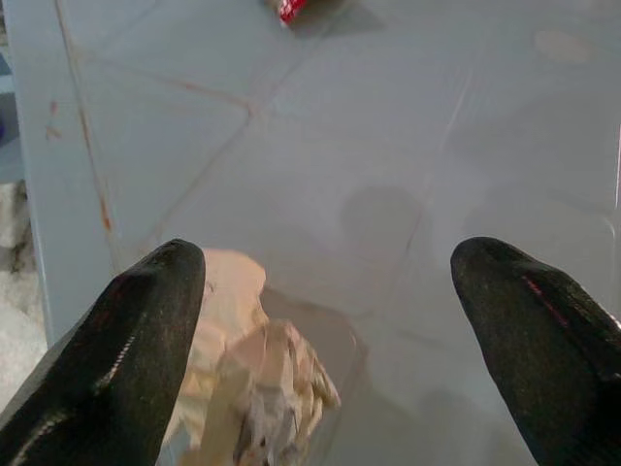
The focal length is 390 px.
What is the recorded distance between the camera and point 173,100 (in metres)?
0.23

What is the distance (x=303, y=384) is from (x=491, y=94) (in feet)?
0.78

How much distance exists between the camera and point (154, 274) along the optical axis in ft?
0.25

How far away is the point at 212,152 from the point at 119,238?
65mm

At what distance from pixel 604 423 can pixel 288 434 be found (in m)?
0.08

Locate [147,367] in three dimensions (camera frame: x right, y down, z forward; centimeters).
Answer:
(-2.8, 2.5, 6.7)

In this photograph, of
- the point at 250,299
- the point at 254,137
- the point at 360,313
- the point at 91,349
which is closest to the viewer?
the point at 91,349

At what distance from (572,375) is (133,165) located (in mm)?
199

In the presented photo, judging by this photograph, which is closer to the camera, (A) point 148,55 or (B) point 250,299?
(B) point 250,299

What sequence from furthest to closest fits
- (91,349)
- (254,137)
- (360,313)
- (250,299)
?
(254,137), (360,313), (250,299), (91,349)

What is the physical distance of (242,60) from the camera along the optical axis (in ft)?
0.83

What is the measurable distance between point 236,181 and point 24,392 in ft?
0.49

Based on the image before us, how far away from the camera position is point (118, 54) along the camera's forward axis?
0.798 feet

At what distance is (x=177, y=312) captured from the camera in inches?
3.15

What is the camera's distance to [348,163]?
21.7cm

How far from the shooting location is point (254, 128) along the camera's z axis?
0.735ft

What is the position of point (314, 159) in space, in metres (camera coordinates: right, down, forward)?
(0.003, -0.036, 0.216)

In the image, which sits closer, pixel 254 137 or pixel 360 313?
pixel 360 313

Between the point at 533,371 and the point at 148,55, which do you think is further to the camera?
the point at 148,55

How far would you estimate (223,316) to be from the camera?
0.13 m

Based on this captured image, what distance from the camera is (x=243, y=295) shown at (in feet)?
0.45

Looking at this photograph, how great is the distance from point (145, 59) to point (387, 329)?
214 millimetres

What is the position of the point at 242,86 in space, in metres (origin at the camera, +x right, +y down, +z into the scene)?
(-0.041, -0.085, 0.241)
